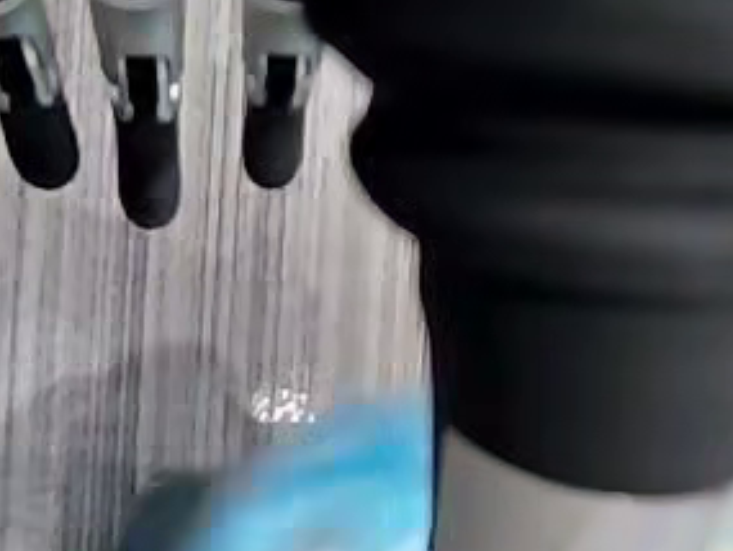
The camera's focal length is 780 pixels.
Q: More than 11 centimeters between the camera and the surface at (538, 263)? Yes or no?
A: no
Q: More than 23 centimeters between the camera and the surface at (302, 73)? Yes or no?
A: no
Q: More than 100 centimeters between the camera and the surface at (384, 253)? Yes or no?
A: no
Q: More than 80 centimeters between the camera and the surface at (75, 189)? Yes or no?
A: no
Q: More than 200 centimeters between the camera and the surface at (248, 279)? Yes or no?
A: no
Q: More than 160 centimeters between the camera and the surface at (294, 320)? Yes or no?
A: no
